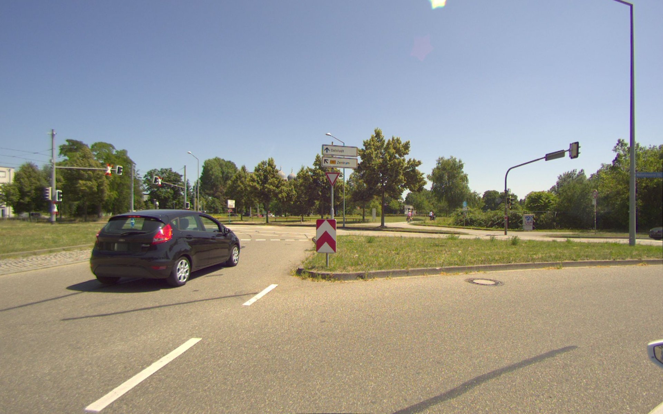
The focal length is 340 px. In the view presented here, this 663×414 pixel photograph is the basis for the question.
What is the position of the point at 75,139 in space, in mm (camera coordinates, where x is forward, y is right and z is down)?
(57171, -43489, -11341)

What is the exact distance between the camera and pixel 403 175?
35.7m

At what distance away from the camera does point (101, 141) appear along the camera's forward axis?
59347mm

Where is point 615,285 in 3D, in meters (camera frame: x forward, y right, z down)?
(6.83, 5.65, 1.47)

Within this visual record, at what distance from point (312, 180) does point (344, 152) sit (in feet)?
81.0

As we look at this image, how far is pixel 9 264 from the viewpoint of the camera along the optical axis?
25.8 ft

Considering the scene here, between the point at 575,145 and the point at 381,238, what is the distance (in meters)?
15.9

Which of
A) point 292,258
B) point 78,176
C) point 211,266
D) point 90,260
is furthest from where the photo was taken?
point 78,176

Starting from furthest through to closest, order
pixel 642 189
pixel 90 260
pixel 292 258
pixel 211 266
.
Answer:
pixel 642 189, pixel 292 258, pixel 211 266, pixel 90 260

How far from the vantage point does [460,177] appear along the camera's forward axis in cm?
6092

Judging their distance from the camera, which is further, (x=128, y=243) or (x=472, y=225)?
(x=472, y=225)

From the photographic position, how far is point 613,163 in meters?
30.8

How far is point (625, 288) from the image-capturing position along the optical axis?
6678 mm

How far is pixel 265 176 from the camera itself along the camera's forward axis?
49.2 metres

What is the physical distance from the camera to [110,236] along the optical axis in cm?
567

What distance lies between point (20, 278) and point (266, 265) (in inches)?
193

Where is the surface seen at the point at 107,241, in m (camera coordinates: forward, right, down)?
(5.62, -3.75, 0.51)

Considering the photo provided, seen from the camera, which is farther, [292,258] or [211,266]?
[292,258]

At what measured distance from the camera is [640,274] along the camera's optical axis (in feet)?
26.6

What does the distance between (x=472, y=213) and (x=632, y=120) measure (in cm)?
2826

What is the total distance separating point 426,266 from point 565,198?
1293 inches

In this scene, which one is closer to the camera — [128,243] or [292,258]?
[128,243]

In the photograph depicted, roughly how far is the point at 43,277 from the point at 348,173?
148ft
